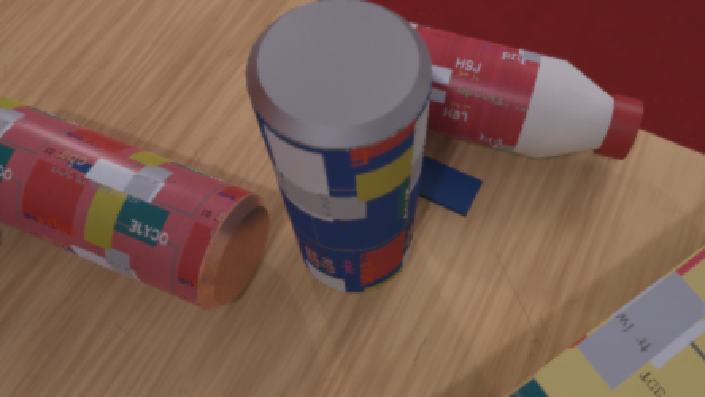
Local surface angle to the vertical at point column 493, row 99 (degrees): 49 degrees
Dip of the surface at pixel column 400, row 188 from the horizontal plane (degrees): 90 degrees
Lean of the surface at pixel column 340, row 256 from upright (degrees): 0 degrees
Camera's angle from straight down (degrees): 27 degrees
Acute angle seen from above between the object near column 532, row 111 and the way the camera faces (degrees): 67 degrees
